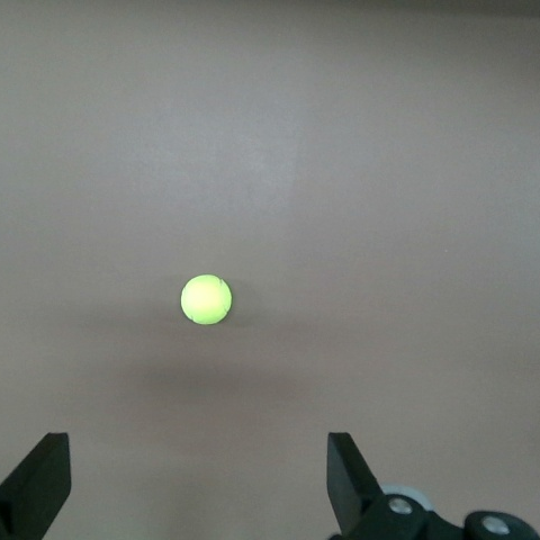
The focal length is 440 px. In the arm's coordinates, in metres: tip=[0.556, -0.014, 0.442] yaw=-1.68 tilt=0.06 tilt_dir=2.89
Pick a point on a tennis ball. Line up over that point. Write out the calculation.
Tennis ball: at (205, 295)
Going straight down, the gripper lands at: (222, 274)
Error right in the image ≈ -0.021 m
Error up in the image ≈ -0.018 m
Image right, in the arm's axes = (cos(yaw), sin(yaw)) = (cos(-1.68), sin(-1.68)) = (-0.109, -0.994)
Image up, in the arm's axes = (-sin(yaw), cos(yaw)) = (0.994, -0.109)
Move = error right * image right + error up * image up = -0.021 * (-0.109, -0.994) + (-0.018) * (0.994, -0.109) = (-0.016, 0.023) m
Target = tip + move = (0.556, -0.014) + (-0.016, 0.023) = (0.540, 0.009) m
Distance to move = sqrt((-0.016)^2 + 0.023^2) = 0.028 m
Lined up before the move (within 0.02 m)? 0.028 >= 0.02, so no
